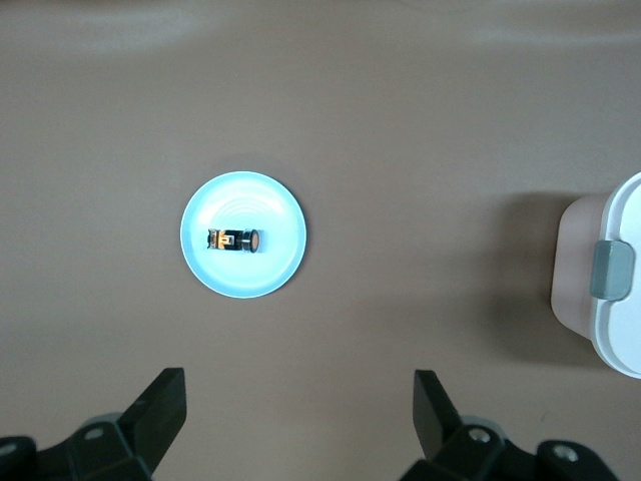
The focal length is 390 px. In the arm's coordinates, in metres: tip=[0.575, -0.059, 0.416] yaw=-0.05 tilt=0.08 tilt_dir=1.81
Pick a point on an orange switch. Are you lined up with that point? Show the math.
Orange switch: at (232, 242)
Where the gripper would land: (323, 282)
Offset right in the image ~ -0.126 m
Offset up in the image ~ 0.064 m
Image right, in the arm's axes = (cos(yaw), sin(yaw)) = (cos(-0.05), sin(-0.05)) = (0.999, -0.050)
Image up, in the arm's axes = (-sin(yaw), cos(yaw)) = (0.050, 0.999)
Move = offset right * image right + offset up * image up = -0.126 * (0.999, -0.050) + 0.064 * (0.050, 0.999) = (-0.123, 0.070) m
New position = tip + move = (0.575, -0.059) + (-0.123, 0.070) = (0.452, 0.011) m
Length of the move = sqrt((-0.123)**2 + 0.070**2) = 0.142 m
Lined up (within 0.02 m)? 0.142 >= 0.02, so no
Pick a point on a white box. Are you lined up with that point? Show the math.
White box: at (623, 332)
Where the gripper would land: (323, 282)
Offset right in the image ~ 0.334 m
Offset up in the image ~ -0.044 m
Image right, in the arm's axes = (cos(yaw), sin(yaw)) = (cos(-0.05), sin(-0.05)) = (0.999, -0.050)
Image up, in the arm's axes = (-sin(yaw), cos(yaw)) = (0.050, 0.999)
Move = offset right * image right + offset up * image up = 0.334 * (0.999, -0.050) + (-0.044) * (0.050, 0.999) = (0.331, -0.061) m
New position = tip + move = (0.575, -0.059) + (0.331, -0.061) = (0.906, -0.120) m
Length of the move = sqrt(0.331**2 + (-0.061)**2) = 0.337 m
Lined up (within 0.02 m)? 0.337 >= 0.02, so no
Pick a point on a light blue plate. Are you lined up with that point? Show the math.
Light blue plate: at (241, 280)
Where the gripper would land: (323, 282)
Offset right in the image ~ -0.123 m
Offset up in the image ~ 0.006 m
Image right, in the arm's axes = (cos(yaw), sin(yaw)) = (cos(-0.05), sin(-0.05)) = (0.999, -0.050)
Image up, in the arm's axes = (-sin(yaw), cos(yaw)) = (0.050, 0.999)
Move = offset right * image right + offset up * image up = -0.123 * (0.999, -0.050) + 0.006 * (0.050, 0.999) = (-0.123, 0.012) m
New position = tip + move = (0.575, -0.059) + (-0.123, 0.012) = (0.452, -0.047) m
Length of the move = sqrt((-0.123)**2 + 0.012**2) = 0.124 m
Lined up (within 0.02 m)? 0.124 >= 0.02, so no
